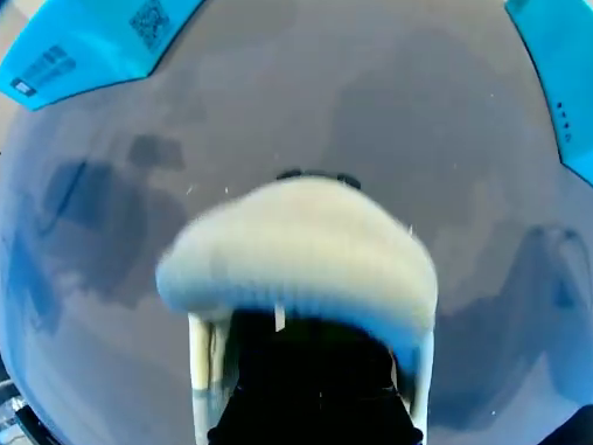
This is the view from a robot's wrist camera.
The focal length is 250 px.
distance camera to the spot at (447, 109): 5.7 inches
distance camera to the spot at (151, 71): 6.7 inches
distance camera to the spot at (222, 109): 6.2 inches
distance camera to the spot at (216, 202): 5.9 inches
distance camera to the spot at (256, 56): 6.3 inches
